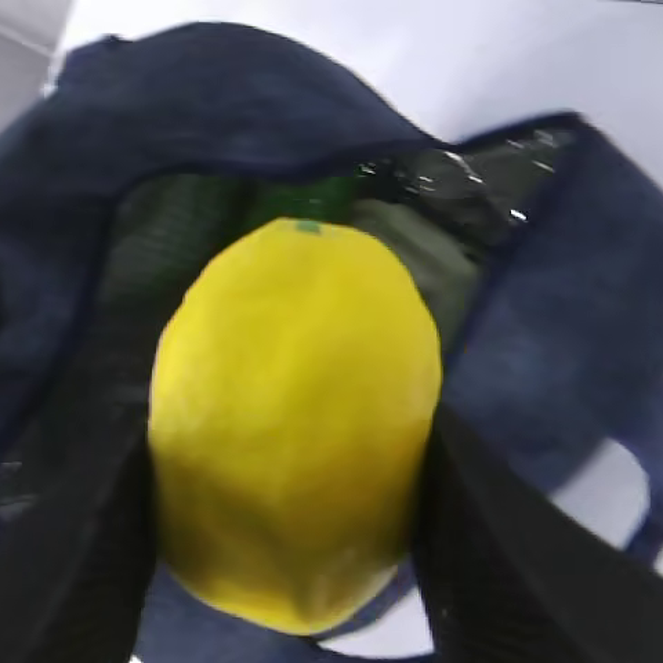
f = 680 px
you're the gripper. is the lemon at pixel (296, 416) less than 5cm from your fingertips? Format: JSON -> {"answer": true}
